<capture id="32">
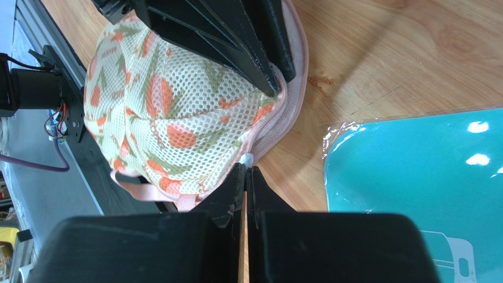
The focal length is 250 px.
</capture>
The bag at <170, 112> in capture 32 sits 15.9 cm from the camera.
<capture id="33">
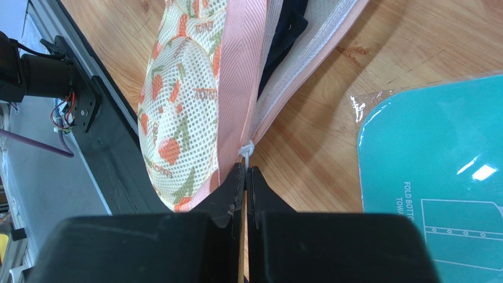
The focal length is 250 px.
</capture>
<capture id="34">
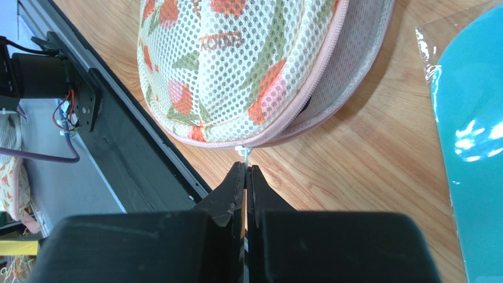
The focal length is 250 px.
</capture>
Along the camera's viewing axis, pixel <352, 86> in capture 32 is 16.4 cm out.
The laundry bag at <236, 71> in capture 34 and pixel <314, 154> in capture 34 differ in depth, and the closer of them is the laundry bag at <236, 71> in capture 34.
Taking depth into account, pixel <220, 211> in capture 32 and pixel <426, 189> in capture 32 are 12.8 cm apart.
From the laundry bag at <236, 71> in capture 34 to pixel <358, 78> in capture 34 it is 6.3 cm.
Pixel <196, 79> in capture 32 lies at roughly 15.1 cm from the camera.
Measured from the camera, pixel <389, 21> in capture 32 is 14.8 cm away.
